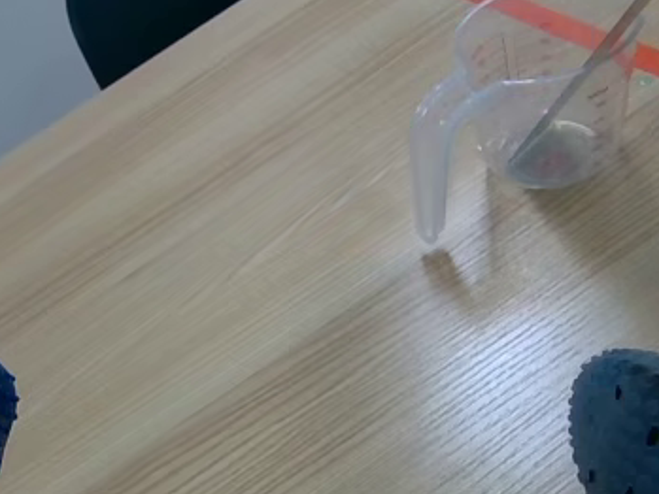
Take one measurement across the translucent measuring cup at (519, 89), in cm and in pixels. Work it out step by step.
Real size ≈ 11.0 cm
Endpoints: (483, 4), (560, 186)
Size in the image = sqrt((560 - 483)^2 + (186 - 4)^2) = 198 px
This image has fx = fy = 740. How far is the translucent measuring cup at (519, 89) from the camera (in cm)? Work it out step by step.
Depth = focal length * real size / size in the image = 740 * 11.0 / 198 = 41.1 cm
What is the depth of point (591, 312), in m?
0.363
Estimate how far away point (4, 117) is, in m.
0.978
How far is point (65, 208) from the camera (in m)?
0.593
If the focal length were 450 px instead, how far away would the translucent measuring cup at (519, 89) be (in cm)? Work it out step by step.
Depth = focal length * real size / size in the image = 450 * 11.0 / 198 = 25.0 cm
